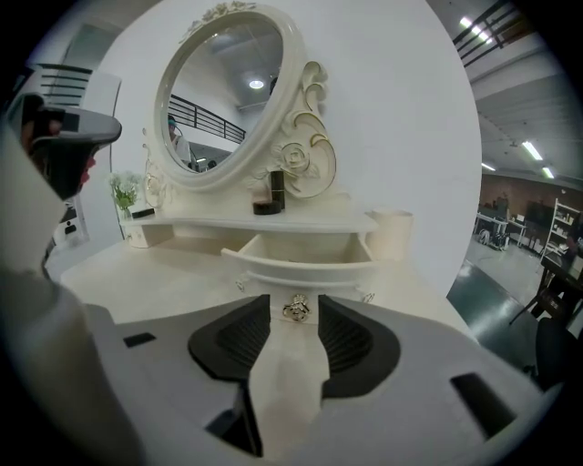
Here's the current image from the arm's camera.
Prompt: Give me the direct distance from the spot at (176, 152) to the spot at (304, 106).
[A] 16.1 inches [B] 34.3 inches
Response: [A] 16.1 inches

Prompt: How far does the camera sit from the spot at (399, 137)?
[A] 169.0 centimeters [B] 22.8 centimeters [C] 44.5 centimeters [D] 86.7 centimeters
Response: [B] 22.8 centimeters

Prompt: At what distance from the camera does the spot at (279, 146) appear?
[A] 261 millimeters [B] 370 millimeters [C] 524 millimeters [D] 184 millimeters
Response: [A] 261 millimeters

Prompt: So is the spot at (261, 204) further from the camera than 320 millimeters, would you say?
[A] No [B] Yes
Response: [A] No

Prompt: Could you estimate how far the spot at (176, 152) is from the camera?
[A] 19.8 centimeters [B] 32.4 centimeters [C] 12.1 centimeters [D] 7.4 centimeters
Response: [B] 32.4 centimeters

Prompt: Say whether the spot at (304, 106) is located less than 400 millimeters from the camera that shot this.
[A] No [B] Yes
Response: [B] Yes

